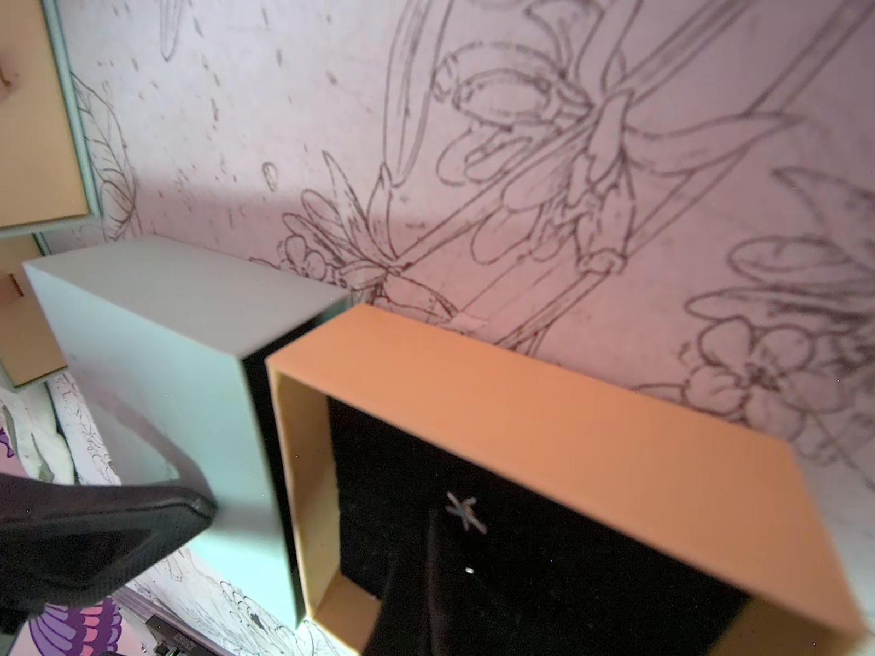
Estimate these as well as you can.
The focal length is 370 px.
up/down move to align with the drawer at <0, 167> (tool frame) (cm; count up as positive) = 7.6
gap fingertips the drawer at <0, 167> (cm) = 16.9
